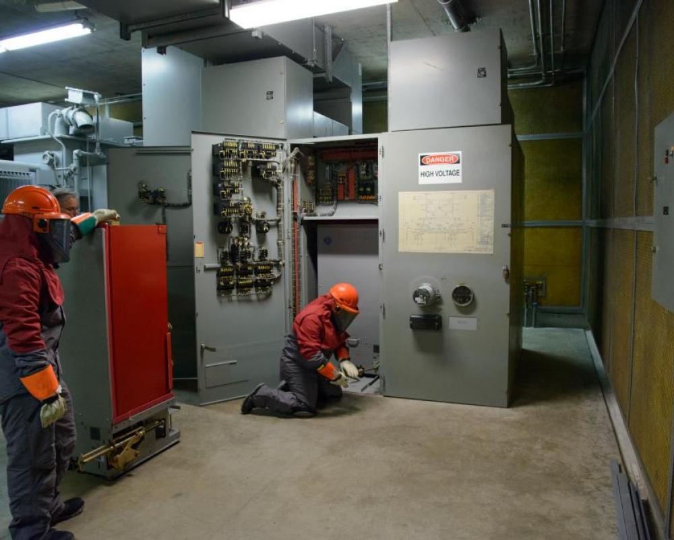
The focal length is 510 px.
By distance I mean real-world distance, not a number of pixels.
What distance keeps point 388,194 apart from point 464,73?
1012 mm

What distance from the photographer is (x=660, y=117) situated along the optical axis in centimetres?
217

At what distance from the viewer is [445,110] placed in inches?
147

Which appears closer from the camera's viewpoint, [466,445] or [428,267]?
[466,445]

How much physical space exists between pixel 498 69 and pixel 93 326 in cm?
308

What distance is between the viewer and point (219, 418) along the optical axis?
3.68m

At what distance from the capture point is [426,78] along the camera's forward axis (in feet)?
12.3

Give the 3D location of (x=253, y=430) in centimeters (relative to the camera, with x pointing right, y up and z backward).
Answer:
(-56, -108, -344)

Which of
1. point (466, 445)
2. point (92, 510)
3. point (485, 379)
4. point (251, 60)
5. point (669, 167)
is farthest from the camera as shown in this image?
point (251, 60)

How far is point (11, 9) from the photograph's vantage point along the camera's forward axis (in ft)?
16.0

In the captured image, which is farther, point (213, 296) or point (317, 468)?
point (213, 296)

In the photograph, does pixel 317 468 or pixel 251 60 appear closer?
pixel 317 468

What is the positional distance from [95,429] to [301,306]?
6.57 ft

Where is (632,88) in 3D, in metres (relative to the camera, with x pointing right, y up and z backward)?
(1.70, 1.05, -2.93)

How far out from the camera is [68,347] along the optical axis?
9.28ft

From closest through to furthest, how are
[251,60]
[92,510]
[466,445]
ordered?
1. [92,510]
2. [466,445]
3. [251,60]

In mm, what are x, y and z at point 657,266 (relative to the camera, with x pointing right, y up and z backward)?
(1313, 15, -2088)

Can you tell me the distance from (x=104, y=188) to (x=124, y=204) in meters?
2.19

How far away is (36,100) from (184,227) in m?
5.89

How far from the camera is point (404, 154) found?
3867mm

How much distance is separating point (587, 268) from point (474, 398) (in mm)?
3295

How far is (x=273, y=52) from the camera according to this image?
4379mm

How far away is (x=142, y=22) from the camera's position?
373 cm
